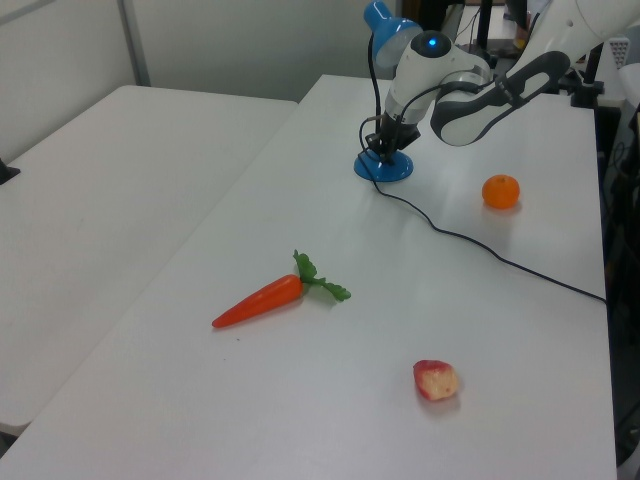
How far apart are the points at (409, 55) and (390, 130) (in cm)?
19.7
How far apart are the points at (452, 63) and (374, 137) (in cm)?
25.8
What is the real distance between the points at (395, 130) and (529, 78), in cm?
32.3
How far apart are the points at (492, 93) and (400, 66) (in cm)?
18.9
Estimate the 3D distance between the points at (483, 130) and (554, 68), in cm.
16.0
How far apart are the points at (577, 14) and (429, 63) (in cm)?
24.9
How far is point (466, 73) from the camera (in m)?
1.10
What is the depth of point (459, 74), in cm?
110.6
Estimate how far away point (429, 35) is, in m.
1.09
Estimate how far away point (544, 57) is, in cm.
96.2
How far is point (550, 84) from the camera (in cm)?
99.5
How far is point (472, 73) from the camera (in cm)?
110.4
